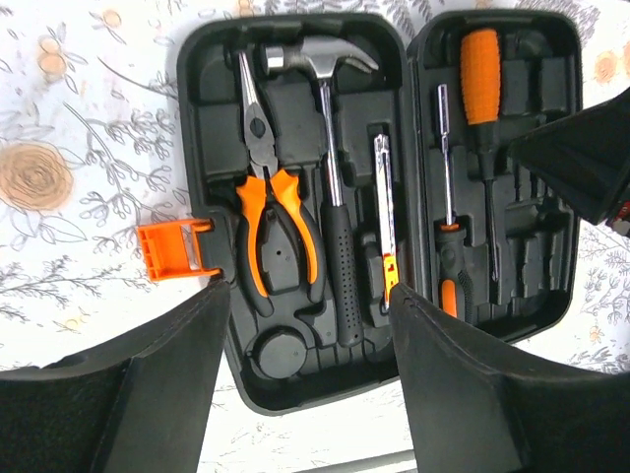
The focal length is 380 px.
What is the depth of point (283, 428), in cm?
30.2
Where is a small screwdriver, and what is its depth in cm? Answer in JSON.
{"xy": [479, 64], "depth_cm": 26.6}
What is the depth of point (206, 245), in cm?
22.6
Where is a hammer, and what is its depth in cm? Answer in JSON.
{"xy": [318, 56], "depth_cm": 23.2}
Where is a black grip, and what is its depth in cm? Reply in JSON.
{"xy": [336, 219], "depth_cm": 25.9}
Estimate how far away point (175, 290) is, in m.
0.26
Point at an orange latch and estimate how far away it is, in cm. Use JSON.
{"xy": [162, 243], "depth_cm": 24.5}
